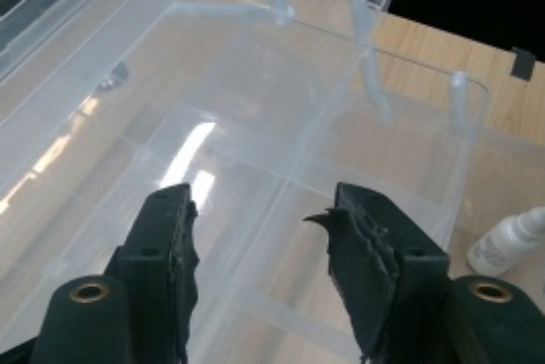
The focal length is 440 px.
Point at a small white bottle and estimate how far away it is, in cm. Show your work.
Position in the image: (515, 238)
Opposite edges: (501, 221), (526, 253)
Size in pixels = sqrt((526 - 501)^2 + (253 - 221)^2) = 41 px
Actual size: about 2.8 cm
Depth = focal length * actual size / size in pixels = 440 * 2.8 / 41 = 30.0 cm
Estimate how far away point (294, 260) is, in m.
0.364
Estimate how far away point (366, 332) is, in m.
0.088
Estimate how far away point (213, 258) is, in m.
0.363
